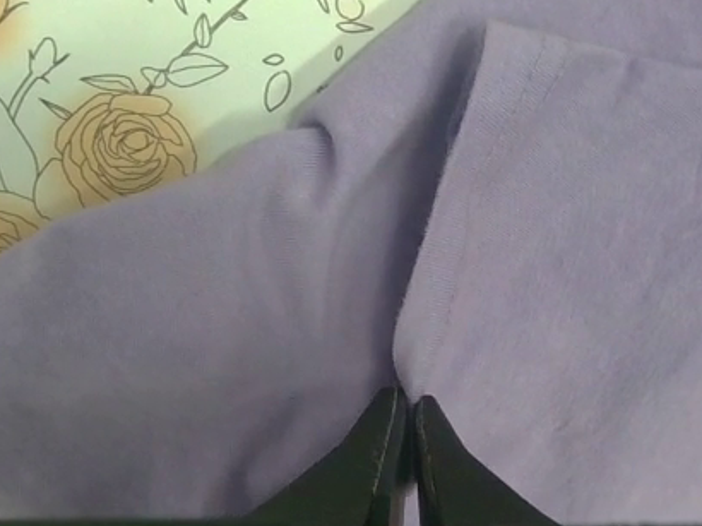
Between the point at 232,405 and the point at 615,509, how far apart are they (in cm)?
11.8

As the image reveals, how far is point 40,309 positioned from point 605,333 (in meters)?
0.13

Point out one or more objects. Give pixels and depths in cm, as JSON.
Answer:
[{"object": "shirt", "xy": [598, 251], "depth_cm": 16.4}]

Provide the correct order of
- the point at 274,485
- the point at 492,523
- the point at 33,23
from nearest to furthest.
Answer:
1. the point at 492,523
2. the point at 33,23
3. the point at 274,485

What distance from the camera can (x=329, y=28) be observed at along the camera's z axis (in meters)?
0.15

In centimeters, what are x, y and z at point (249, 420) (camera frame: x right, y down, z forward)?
(-2.3, 3.6, 15.5)

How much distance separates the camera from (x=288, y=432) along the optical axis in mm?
158

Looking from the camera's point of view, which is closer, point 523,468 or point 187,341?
point 187,341

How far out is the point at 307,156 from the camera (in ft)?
0.47

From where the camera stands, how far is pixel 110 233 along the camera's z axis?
140 mm

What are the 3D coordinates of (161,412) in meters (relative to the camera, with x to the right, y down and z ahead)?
(-0.041, 0.033, 0.149)

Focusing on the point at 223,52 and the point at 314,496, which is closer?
the point at 314,496

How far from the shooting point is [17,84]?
14.1 centimetres

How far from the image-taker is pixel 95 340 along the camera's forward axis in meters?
0.14

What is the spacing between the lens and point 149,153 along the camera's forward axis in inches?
5.80

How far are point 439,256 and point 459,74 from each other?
40mm

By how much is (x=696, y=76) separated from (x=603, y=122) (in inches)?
1.03

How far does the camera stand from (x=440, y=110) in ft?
0.49
